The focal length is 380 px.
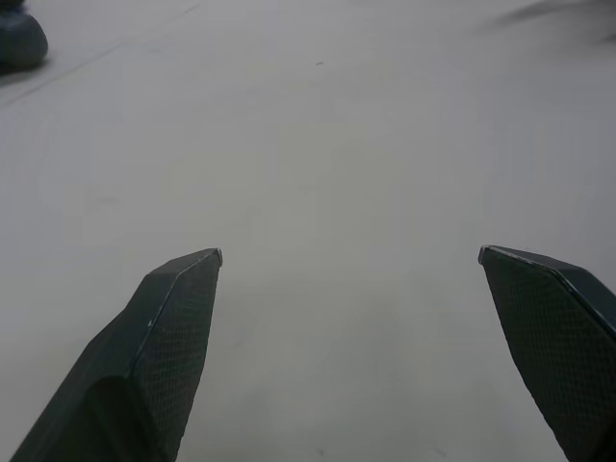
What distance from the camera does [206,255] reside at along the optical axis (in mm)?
90

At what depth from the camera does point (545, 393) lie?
7.4 cm

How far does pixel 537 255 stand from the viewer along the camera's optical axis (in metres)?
0.086

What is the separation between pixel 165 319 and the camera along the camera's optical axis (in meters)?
0.066

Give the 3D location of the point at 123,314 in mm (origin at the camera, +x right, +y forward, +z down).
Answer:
(-32, 65, 14)

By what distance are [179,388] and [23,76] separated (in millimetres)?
315

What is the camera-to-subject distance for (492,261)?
9.7cm

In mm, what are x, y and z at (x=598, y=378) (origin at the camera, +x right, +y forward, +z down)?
(48, 61, 24)

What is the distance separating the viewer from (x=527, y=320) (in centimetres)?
8.1

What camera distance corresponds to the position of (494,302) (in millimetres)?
103

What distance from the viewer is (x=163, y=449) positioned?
2.49 inches

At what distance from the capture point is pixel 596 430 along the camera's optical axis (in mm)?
62

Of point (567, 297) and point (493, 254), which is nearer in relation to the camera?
point (567, 297)

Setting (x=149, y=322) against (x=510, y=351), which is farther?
(x=510, y=351)

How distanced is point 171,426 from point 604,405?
7.2 cm

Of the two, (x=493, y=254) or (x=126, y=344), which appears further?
(x=493, y=254)

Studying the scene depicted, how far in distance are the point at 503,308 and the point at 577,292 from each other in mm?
25

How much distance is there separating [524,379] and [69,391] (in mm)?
87

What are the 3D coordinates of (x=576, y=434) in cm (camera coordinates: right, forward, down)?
(4.8, 6.6, 3.6)
